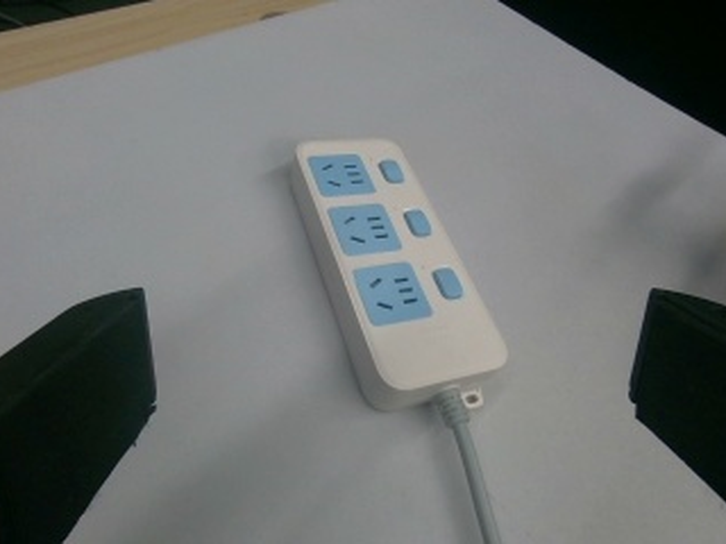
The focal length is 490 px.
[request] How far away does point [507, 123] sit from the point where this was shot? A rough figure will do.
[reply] Approximately 42 cm
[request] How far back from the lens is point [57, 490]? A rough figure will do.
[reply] Approximately 6 cm
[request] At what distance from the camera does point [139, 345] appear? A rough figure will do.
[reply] Approximately 8 cm
